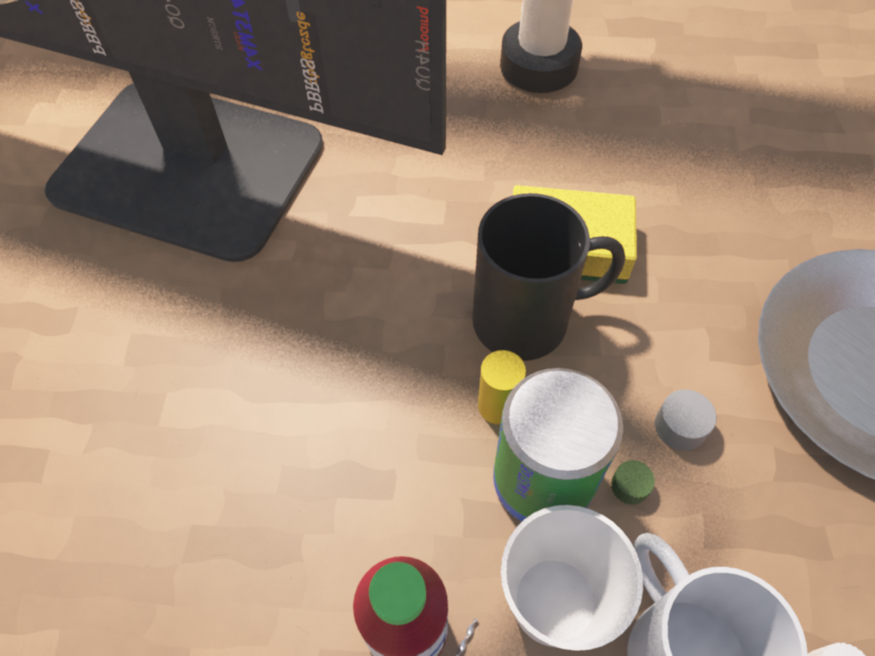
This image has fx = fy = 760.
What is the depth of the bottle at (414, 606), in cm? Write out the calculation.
Physical span ≈ 5.3 cm
Opposite edges: (353, 606), (448, 606)
Span in the image = 448 - 353 = 95 px
Distance from the camera = focal length * physical span / span in the image = 760 * 5.3 / 95 = 42.4 cm
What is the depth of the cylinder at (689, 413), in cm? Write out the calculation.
Physical span ≈ 4.5 cm
Opposite edges: (668, 444), (702, 395)
Span in the image = sqrt((702 - 668)^2 + (444 - 395)^2) = 60 px
Distance from the camera = focal length * physical span / span in the image = 760 * 4.5 / 60 = 57.0 cm
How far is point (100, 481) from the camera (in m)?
0.559
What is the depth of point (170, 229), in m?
0.666
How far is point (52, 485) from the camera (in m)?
0.558
